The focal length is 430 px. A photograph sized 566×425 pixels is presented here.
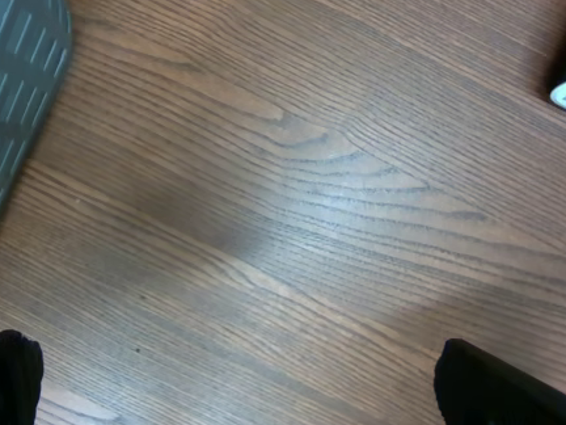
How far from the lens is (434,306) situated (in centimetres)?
36.9

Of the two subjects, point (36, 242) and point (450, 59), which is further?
point (450, 59)

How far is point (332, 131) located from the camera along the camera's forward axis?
34.6 cm

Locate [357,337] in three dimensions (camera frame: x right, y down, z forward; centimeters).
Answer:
(6.0, 10.4, 36.3)

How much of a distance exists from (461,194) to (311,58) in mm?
165

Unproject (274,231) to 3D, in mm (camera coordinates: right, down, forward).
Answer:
(-8, 15, 346)

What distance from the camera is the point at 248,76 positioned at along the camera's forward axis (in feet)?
1.093

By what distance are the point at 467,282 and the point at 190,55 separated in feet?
0.954

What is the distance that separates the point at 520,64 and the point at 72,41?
1.170 feet

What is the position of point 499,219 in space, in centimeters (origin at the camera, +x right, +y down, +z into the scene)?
(17.6, 0.6, 37.0)

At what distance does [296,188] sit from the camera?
0.345 m

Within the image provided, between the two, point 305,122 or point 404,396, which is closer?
point 305,122

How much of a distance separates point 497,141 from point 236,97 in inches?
8.42

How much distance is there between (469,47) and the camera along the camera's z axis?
35.5 cm

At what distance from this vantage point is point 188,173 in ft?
1.092

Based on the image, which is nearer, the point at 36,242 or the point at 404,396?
the point at 36,242

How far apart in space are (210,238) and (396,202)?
0.153 metres

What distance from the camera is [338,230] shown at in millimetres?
353

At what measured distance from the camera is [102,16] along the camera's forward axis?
31.4 centimetres

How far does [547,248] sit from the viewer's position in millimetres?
377
